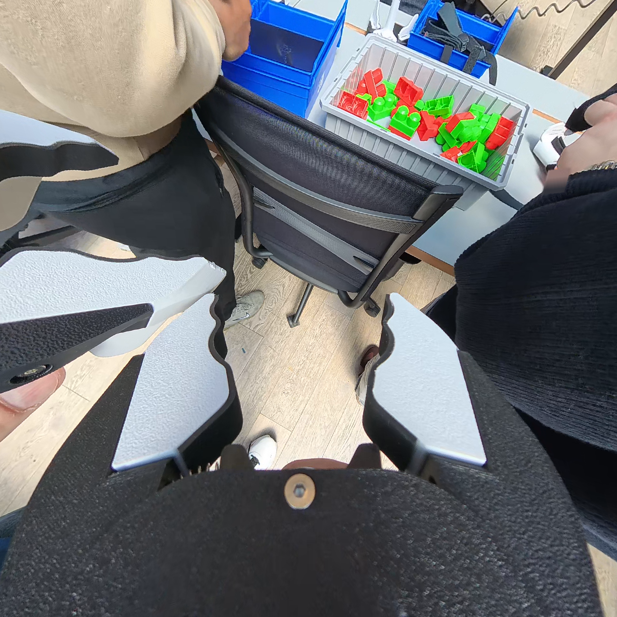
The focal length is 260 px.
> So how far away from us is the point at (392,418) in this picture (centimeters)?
6.7 centimeters.
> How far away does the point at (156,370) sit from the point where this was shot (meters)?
0.081 meters.
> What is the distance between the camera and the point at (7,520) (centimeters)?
34.8 centimeters.
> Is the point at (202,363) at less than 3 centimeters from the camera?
No.
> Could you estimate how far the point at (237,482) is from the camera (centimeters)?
5.1 centimeters.
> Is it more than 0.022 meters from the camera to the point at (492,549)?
Yes.
